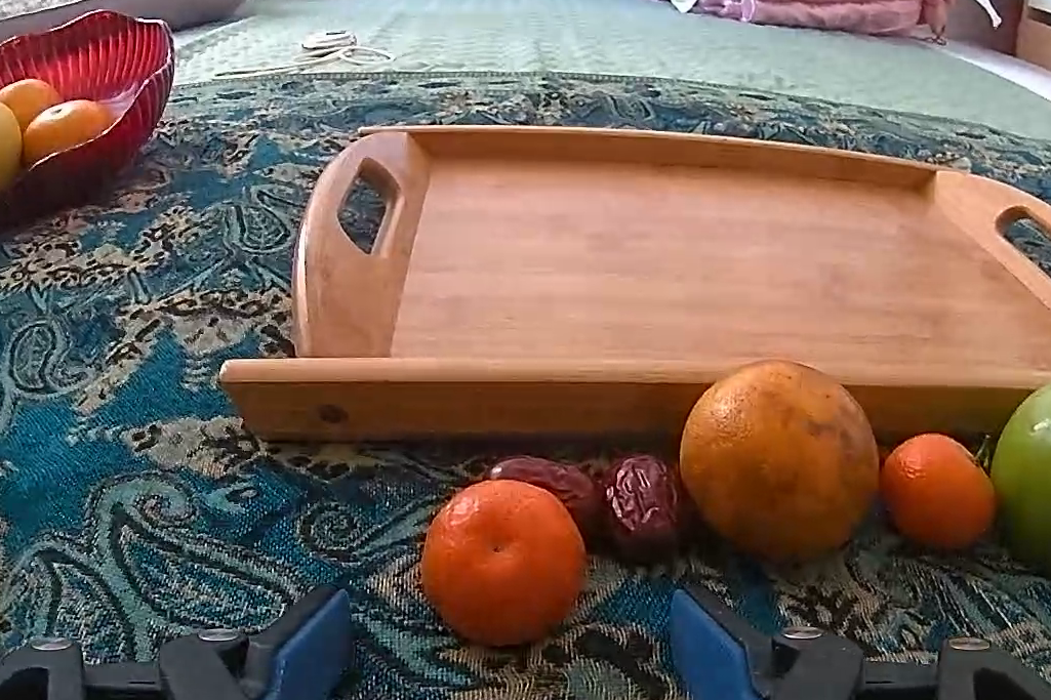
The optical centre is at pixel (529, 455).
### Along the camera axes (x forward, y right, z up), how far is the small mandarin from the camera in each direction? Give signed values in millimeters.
(156, -3, -30)

